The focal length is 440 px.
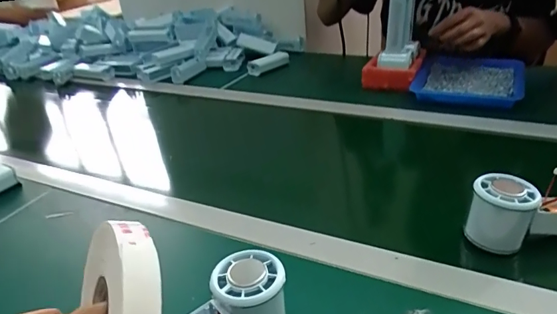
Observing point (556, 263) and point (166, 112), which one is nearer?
point (556, 263)

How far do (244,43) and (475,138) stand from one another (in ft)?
1.790

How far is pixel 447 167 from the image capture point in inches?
39.64

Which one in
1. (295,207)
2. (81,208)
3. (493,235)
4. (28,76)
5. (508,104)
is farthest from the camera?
(295,207)

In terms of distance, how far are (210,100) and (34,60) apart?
0.624m

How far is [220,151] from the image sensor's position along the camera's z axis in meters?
1.021

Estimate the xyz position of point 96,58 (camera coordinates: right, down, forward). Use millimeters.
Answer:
(-476, -258, 1146)

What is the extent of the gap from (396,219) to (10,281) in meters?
0.953

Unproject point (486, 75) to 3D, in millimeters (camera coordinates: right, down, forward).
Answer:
(377, -148, 789)

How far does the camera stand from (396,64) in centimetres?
76.7

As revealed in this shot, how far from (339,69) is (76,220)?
732 millimetres

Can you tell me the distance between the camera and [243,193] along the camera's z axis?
1159mm

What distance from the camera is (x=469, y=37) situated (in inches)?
29.47

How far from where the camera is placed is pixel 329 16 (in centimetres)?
103.2

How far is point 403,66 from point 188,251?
50.2 cm

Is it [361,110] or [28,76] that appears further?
[28,76]

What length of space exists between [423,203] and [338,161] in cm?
27.1

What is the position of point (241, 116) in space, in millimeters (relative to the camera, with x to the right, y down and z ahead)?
(-72, -80, 859)

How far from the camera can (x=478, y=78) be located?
78.8cm

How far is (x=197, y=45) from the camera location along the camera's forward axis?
3.461 ft

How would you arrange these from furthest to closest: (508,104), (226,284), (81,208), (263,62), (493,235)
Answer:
1. (263,62)
2. (508,104)
3. (81,208)
4. (493,235)
5. (226,284)

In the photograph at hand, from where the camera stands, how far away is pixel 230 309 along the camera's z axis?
320 millimetres

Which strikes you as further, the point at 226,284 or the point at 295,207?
the point at 295,207
